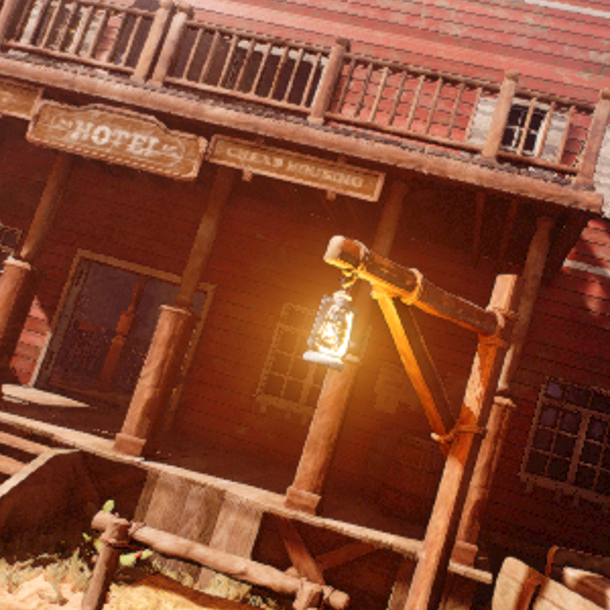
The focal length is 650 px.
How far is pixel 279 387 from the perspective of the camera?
32.9 ft

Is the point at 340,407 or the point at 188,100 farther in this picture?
the point at 188,100

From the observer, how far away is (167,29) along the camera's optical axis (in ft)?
25.6

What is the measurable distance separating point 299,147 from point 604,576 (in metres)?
4.95

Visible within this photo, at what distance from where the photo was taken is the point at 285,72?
15211mm

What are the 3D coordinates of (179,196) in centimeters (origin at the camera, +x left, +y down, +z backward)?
(194, -173, -1083)

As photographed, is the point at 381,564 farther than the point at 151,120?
No

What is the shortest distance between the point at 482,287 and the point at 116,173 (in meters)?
6.21

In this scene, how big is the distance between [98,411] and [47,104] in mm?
4519

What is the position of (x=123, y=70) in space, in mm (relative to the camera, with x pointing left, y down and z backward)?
(2004, -2639, -7740)

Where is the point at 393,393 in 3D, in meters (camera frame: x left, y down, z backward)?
(-1.32, 1.30, -9.39)

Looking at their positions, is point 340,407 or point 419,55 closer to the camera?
point 340,407

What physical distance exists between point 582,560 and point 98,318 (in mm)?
20063

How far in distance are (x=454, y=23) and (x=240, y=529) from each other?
27.2ft

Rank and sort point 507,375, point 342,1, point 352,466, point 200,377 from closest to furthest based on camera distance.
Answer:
point 507,375 < point 352,466 < point 200,377 < point 342,1

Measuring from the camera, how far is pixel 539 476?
28.6ft

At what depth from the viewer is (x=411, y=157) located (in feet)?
21.7

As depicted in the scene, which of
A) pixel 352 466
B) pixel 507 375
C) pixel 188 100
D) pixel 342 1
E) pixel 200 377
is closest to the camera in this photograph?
pixel 507 375

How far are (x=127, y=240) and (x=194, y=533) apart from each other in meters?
5.58

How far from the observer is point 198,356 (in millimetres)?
10227

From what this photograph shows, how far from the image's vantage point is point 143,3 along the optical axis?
1037 centimetres

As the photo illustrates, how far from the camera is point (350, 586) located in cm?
653

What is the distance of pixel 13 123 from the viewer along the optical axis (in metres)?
10.7
